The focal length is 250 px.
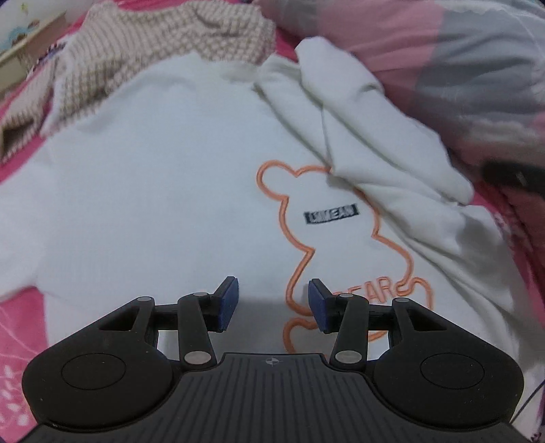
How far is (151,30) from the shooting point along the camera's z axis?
26.8 cm

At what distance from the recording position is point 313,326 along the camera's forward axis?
0.541 feet

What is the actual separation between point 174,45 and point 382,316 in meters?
0.355

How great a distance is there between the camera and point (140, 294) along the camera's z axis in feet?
0.535

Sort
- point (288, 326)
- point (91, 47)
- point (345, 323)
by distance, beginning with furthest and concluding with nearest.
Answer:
point (91, 47)
point (288, 326)
point (345, 323)

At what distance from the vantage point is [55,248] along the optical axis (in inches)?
6.68

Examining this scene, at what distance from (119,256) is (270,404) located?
175 millimetres

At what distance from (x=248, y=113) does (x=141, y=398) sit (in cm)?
25.0

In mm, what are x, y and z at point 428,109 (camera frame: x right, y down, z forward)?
(175, -128, 228)

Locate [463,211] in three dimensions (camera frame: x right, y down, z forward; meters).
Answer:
(0.181, -0.011, 0.193)

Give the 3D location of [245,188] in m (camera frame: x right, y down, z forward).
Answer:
(-0.023, -0.028, 0.206)

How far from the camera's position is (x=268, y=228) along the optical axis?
194mm

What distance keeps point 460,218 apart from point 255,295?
18.8 centimetres

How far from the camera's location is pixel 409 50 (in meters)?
0.192

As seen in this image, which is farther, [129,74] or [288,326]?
[129,74]

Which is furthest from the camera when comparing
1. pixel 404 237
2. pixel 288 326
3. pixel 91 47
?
pixel 91 47

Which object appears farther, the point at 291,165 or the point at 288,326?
the point at 291,165

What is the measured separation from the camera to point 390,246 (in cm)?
19.5

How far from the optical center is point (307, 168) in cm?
22.1

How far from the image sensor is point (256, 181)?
0.210 m

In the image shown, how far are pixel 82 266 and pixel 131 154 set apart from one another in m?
0.111

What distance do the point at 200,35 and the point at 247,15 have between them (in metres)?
0.074
